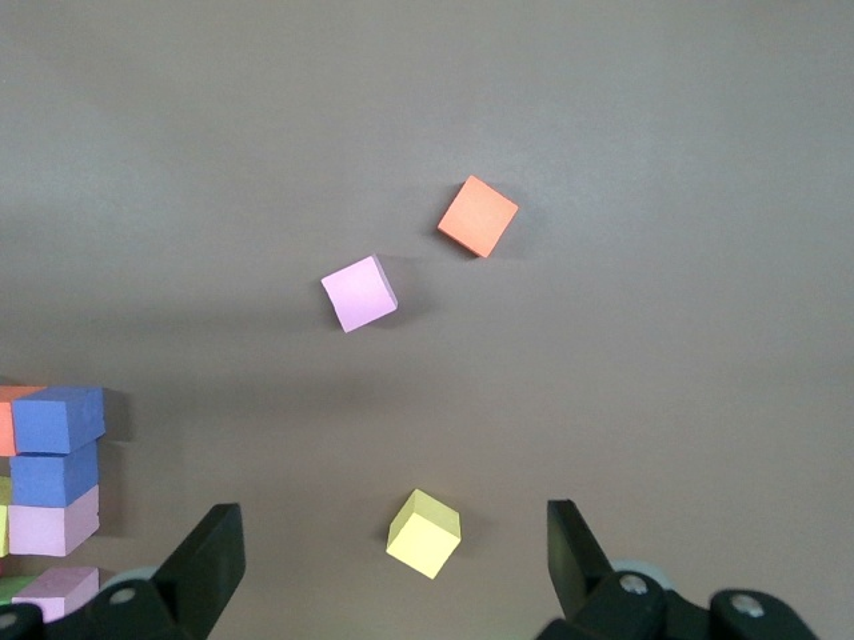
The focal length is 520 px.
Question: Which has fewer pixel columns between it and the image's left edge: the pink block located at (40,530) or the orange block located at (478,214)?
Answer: The pink block.

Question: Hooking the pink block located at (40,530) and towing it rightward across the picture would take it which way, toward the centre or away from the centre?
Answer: Toward the centre.

